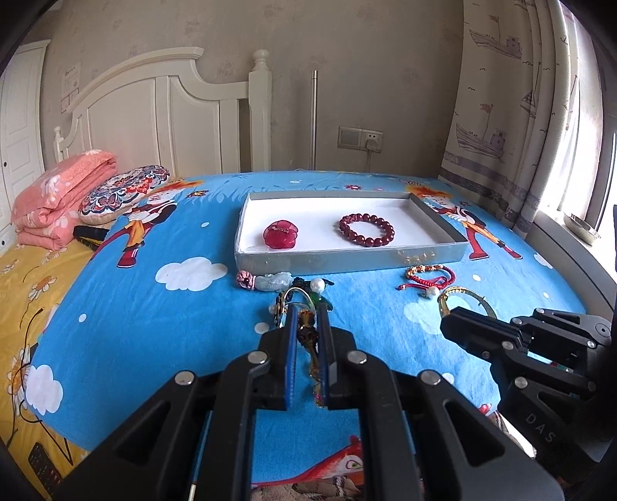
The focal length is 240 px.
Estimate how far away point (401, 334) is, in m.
0.188
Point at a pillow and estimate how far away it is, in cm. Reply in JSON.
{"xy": [123, 191], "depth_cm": 53.5}
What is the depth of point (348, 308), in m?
0.214
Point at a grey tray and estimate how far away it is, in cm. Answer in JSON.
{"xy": [347, 260], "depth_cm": 24.3}
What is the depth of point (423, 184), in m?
0.580
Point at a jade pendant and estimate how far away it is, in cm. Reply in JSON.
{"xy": [276, 279], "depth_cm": 22.5}
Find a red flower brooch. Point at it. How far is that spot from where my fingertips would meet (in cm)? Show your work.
Where the fingertips would meet: pixel (307, 315), depth ≈ 13.1 cm
Red flower brooch: pixel (280, 234), depth ≈ 27.2 cm
Ahead = object depth - fingertip depth = 27.2 - 13.1 = 14.1 cm
Right of the fingertips ≈ -3.0 cm
Down from the fingertips ≈ -5.7 cm
Straight-line distance = sqrt(ahead^2 + right^2 + down^2) = sqrt(14.1^2 + (-3.0)^2 + (-5.7)^2) = 15.5 cm
